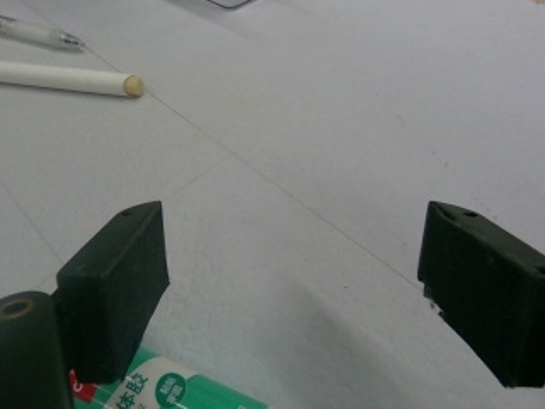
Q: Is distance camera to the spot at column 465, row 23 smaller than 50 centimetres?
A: yes
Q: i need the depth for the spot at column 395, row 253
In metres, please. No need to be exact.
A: roughly 0.16 metres
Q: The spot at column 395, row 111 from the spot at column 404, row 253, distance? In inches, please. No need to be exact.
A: roughly 4 inches
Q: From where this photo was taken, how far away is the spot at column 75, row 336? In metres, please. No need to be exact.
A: roughly 0.07 metres
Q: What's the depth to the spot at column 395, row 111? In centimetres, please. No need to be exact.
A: roughly 22 centimetres
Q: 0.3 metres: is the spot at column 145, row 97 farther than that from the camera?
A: no
